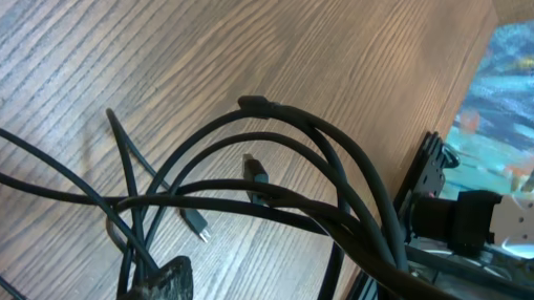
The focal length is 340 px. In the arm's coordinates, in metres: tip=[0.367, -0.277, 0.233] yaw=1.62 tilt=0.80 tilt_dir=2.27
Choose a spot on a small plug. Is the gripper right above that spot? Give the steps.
Small plug: at (191, 217)
Where the gripper would land: (111, 193)
Gap right in the image ≈ 0.068 m
Gap up in the image ≈ -0.027 m
Image right, in the arm's axes = (cos(yaw), sin(yaw)) = (cos(1.62), sin(1.62)) = (-0.049, 0.999)
Image up, in the arm's axes = (-sin(yaw), cos(yaw)) = (-0.999, -0.049)
Move = gap right · image right + gap up · image up = 0.068 · (-0.049, 0.999) + (-0.027) · (-0.999, -0.049) = (0.024, 0.069) m
Target = tip + move = (0.367, -0.277) + (0.024, 0.069) = (0.391, -0.208) m
Length of the move = √(0.024² + 0.069²) = 0.073 m
Lined up (within 0.02 m)? 0.073 ≥ 0.02, so no
